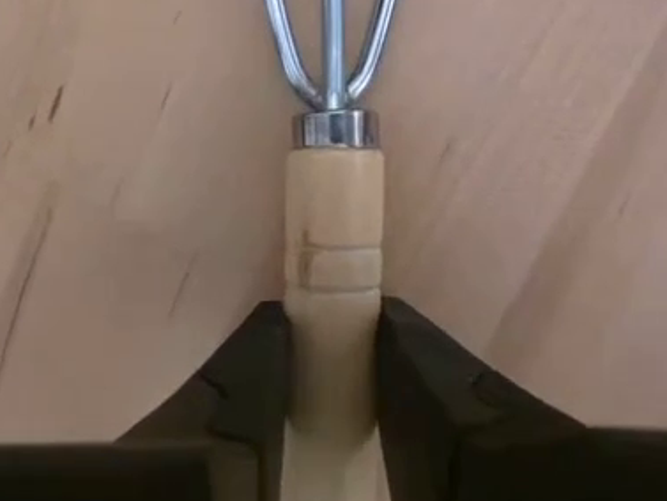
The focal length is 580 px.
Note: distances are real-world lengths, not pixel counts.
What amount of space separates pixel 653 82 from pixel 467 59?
0.104 feet

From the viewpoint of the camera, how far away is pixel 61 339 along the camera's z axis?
0.373ft

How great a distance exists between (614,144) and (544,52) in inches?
0.80

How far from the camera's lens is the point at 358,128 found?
9.5 cm

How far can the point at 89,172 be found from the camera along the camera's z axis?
0.356ft

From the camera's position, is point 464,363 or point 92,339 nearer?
point 464,363

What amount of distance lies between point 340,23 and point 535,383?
0.075 m

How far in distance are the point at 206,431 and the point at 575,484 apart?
3.4cm

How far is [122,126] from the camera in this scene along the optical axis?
0.107m

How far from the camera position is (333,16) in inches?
3.93

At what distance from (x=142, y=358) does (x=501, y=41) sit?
0.298 feet

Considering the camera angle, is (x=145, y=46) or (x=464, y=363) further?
(x=145, y=46)

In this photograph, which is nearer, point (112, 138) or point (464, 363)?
point (464, 363)

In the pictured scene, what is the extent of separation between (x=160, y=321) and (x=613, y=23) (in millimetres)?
99

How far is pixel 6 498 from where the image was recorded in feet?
0.111

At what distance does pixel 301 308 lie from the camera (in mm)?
96

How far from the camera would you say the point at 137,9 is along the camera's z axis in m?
0.104

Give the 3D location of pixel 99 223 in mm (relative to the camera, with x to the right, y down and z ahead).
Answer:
(-47, -5, 110)

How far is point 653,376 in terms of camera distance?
0.367 feet

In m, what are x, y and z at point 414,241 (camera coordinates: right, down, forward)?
(0.015, -0.002, 0.109)

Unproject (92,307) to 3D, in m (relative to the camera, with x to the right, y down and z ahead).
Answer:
(-0.049, 0.012, 0.113)
